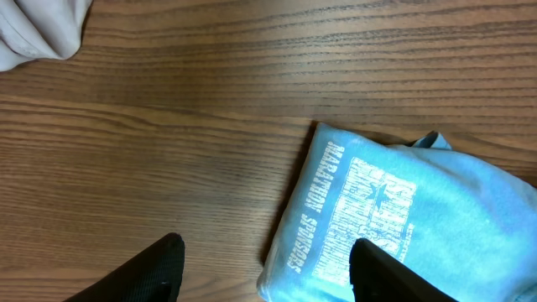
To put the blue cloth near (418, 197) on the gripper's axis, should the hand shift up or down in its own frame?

down

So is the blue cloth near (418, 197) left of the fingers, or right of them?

right

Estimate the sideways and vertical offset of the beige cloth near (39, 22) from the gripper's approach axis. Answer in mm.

left: 136 mm, up: 71 mm

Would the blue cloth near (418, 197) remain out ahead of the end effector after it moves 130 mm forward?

no

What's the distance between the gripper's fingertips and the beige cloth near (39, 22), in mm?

~188 mm

